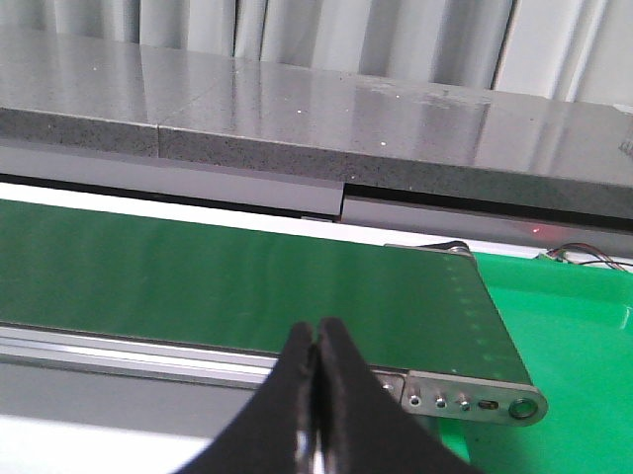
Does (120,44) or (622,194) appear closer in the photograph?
(622,194)

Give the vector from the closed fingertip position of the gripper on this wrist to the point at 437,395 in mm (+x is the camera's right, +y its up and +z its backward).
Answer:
(67, -63, -158)

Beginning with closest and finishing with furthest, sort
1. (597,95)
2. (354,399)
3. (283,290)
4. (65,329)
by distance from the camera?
(354,399) < (65,329) < (283,290) < (597,95)

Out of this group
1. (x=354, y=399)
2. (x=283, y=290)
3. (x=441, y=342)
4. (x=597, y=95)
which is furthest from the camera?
(x=597, y=95)

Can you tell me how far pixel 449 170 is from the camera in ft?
1.840

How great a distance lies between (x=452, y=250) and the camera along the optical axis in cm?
42.2

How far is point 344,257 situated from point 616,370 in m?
0.251

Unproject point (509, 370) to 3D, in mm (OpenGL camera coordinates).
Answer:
(115, -85, -287)

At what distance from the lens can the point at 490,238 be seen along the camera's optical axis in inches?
24.11

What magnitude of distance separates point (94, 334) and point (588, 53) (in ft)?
3.767

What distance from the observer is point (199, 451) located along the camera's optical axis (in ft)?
0.975

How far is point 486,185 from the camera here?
1.857 feet

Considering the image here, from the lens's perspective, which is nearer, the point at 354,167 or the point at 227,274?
the point at 227,274

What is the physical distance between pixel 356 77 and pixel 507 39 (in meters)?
0.349

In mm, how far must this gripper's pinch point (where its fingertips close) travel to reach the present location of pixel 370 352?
180

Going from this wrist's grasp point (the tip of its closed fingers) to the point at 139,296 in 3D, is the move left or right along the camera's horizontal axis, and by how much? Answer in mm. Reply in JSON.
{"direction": "left", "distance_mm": 114}

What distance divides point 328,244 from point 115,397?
191mm

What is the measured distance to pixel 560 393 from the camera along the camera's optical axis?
14.89 inches

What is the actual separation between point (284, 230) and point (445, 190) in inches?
7.68

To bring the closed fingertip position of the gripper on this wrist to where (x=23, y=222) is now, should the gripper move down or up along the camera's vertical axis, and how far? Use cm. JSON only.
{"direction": "up", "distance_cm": 3.4}

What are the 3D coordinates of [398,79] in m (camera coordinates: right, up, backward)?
(0.189, 0.326, -1.090)

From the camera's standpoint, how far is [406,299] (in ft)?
1.126

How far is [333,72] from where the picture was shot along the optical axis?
1.060 metres

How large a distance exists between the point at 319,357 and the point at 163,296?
24.3 cm

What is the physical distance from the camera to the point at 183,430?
0.309 m

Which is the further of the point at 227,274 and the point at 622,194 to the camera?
the point at 622,194

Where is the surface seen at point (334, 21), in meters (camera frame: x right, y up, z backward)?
(0.047, 0.445, -1.065)
